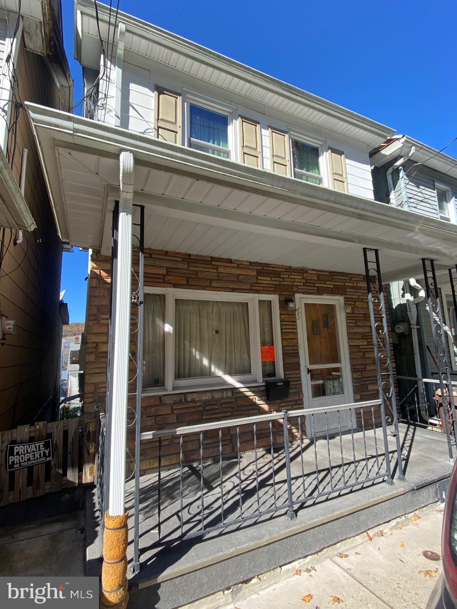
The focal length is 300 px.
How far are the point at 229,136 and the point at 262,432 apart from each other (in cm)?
423

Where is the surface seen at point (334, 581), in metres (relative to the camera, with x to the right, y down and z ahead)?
(0.75, 1.96, 2.13)

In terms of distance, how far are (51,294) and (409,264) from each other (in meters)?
7.67

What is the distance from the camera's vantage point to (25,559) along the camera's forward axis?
7.44ft

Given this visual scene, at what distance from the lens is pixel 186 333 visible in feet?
13.5

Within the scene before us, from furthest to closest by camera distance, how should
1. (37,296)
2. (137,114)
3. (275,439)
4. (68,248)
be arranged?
(68,248), (37,296), (275,439), (137,114)

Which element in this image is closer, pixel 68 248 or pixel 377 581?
pixel 377 581

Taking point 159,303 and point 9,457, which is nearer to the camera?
point 9,457

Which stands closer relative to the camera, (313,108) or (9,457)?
(9,457)

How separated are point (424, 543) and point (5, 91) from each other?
570 centimetres

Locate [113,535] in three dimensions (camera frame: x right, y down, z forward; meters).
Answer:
(-0.67, 1.34, 1.75)

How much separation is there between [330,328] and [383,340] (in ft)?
3.57

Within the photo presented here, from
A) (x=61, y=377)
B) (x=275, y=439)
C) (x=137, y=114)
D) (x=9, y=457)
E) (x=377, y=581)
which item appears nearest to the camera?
(x=377, y=581)

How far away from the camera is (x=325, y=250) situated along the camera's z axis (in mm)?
3994

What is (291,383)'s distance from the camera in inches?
178

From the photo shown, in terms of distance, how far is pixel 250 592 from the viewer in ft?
6.81

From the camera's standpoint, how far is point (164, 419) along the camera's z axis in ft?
12.0

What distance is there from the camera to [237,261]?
174 inches

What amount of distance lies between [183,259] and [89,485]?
9.30 feet

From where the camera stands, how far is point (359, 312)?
17.5ft

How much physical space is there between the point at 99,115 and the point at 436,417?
723 centimetres

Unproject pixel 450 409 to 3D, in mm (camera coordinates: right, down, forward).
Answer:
(3310, 1562, 4488)

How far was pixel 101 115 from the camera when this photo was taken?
10.8 feet
